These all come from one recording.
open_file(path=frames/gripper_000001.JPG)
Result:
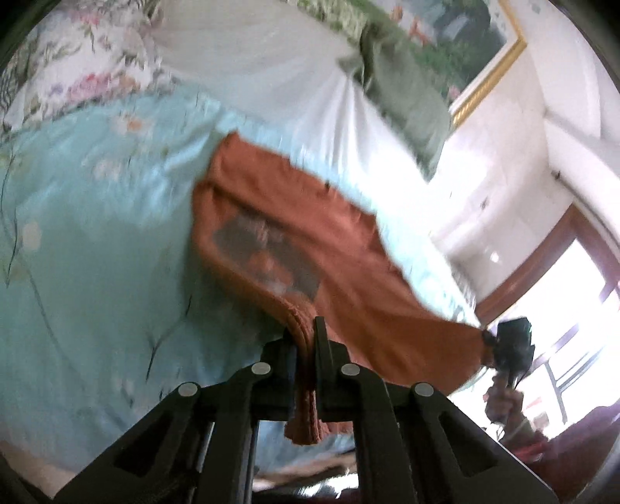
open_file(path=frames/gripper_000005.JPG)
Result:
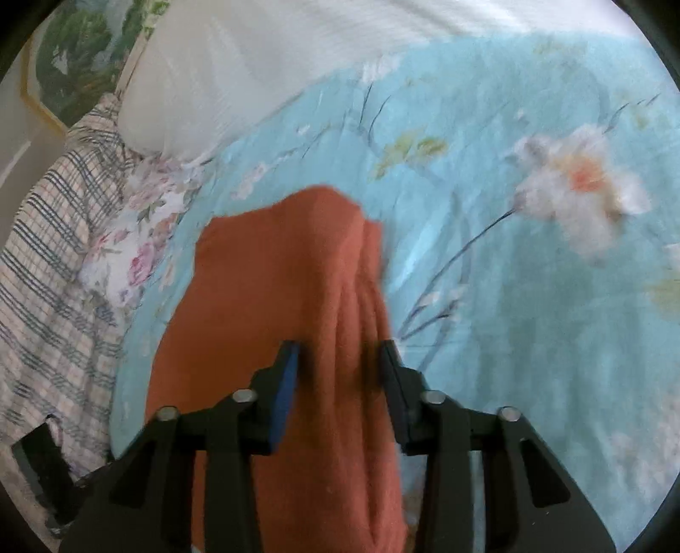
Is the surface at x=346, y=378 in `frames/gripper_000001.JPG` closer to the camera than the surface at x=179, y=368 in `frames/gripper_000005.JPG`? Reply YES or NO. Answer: YES
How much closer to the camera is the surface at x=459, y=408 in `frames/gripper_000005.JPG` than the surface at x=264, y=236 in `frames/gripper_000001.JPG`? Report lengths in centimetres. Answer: 24.7 cm
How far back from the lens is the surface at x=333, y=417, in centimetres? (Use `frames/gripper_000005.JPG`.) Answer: roughly 9.7 cm
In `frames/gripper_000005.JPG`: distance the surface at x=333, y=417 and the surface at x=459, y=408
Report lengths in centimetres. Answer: roughly 5.1 cm
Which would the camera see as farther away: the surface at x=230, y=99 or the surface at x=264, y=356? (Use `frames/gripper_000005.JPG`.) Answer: the surface at x=230, y=99
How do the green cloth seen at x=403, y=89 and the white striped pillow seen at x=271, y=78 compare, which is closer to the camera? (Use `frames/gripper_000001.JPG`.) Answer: the white striped pillow
